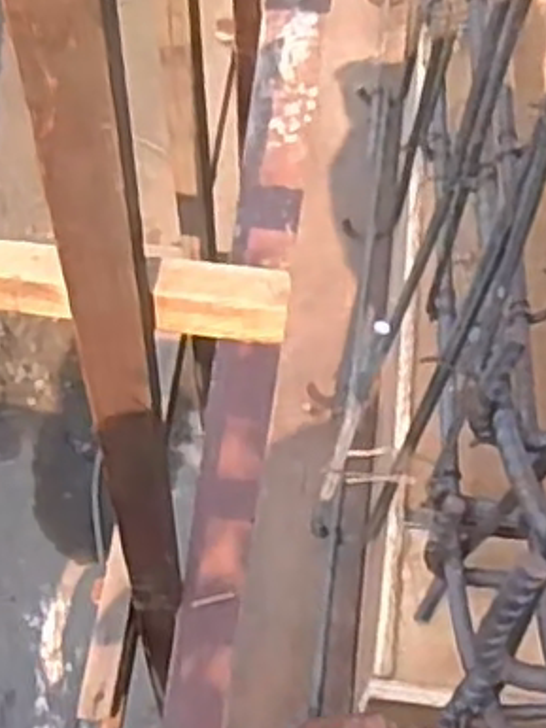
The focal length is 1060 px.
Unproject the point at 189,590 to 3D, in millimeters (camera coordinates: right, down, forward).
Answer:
(-127, 338, 1588)

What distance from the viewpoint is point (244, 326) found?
1.062 metres

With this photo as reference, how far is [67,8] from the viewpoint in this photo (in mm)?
699

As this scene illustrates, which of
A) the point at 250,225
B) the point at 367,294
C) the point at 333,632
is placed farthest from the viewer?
the point at 250,225

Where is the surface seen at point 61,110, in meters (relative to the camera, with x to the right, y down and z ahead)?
(-0.157, -0.189, 0.767)

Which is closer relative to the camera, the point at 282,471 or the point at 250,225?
the point at 282,471

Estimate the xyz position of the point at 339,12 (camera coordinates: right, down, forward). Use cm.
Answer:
(6.7, -36.6, 110.0)

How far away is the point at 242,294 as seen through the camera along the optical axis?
1034 mm

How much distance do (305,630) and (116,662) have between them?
2.932 ft

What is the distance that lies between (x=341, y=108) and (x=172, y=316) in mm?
259

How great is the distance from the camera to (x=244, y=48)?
2.189 metres

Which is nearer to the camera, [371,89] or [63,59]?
[63,59]

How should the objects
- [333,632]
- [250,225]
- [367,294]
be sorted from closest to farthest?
[333,632], [367,294], [250,225]

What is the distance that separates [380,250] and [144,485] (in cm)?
53.6

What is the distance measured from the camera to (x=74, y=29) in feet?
2.342

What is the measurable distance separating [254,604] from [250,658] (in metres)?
0.039

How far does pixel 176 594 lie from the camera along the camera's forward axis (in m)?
1.561

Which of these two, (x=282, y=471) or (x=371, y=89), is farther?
(x=371, y=89)

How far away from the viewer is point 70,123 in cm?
77.8

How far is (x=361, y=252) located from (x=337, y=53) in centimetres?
28.9

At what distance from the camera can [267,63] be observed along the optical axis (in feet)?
7.078

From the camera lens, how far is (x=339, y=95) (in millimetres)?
1015

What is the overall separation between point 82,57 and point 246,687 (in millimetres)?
451
